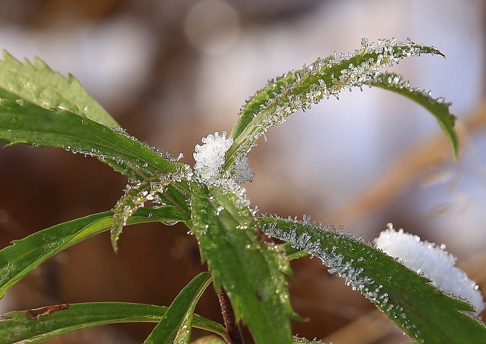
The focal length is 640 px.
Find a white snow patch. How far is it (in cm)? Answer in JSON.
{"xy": [430, 263], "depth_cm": 11.0}
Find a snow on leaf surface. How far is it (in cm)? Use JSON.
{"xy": [217, 163], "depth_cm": 9.7}
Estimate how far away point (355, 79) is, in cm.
9.2
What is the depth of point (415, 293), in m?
0.088
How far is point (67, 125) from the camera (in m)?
0.093
